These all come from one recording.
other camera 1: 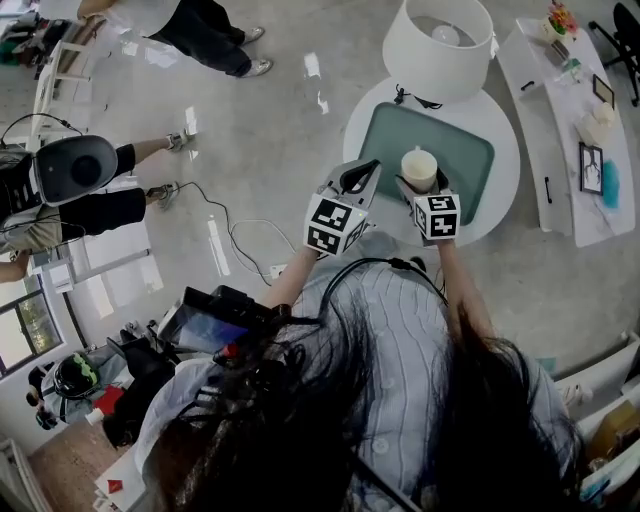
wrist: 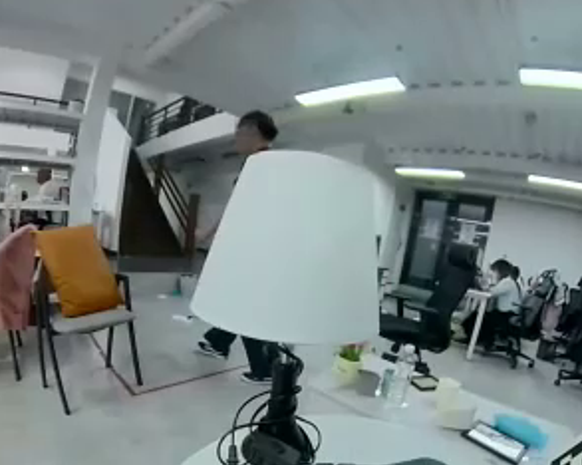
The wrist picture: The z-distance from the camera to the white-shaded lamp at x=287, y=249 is 26cm.
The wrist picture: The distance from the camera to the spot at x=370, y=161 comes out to 489cm.
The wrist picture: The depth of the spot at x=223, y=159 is 569cm.
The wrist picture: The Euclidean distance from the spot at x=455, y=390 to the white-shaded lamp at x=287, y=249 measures 102cm.
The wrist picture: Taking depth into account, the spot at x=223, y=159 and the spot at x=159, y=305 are 322cm apart.
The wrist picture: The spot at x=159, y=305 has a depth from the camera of 327cm.
